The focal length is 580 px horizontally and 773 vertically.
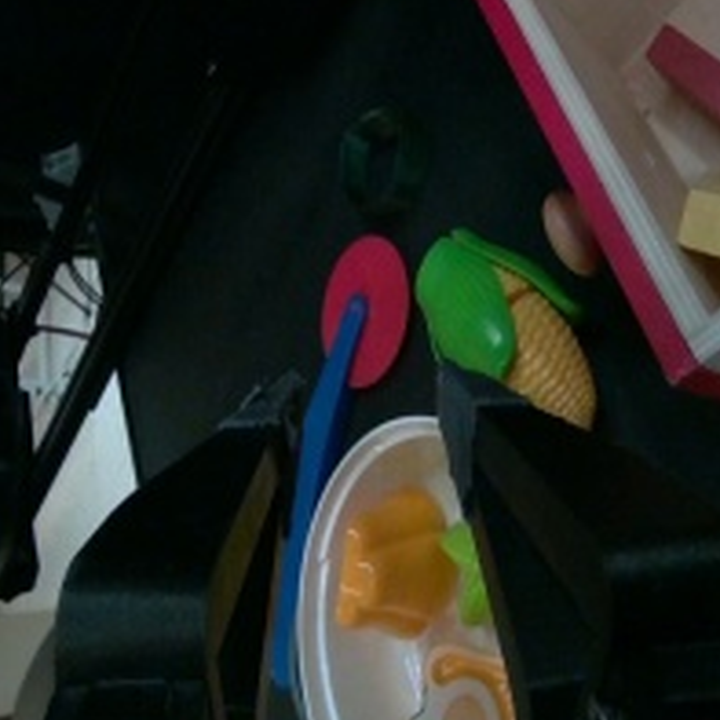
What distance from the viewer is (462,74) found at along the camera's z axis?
297mm

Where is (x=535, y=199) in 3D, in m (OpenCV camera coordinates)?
(0.079, -0.054, 0.260)

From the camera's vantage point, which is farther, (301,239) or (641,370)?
(301,239)

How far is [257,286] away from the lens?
0.393m

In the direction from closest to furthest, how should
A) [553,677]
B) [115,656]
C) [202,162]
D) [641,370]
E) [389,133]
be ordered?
[115,656] < [553,677] < [641,370] < [389,133] < [202,162]

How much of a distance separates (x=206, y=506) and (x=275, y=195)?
0.326 metres

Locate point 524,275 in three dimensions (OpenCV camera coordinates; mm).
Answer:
(66, -26, 233)

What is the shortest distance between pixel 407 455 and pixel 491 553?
125 millimetres

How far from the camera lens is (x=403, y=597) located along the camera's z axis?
23.8cm

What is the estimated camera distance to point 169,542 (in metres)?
0.078

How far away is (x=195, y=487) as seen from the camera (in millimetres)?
91

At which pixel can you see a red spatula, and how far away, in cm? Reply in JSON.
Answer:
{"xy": [360, 308], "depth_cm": 31.0}

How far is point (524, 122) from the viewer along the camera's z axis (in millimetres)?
268

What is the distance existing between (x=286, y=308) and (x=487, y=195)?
0.478 feet

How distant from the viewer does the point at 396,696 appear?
25.0 centimetres

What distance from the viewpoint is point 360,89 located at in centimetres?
35.0

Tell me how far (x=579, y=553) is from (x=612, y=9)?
192 millimetres

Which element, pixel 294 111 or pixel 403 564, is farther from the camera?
pixel 294 111

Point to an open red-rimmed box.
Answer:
(659, 82)
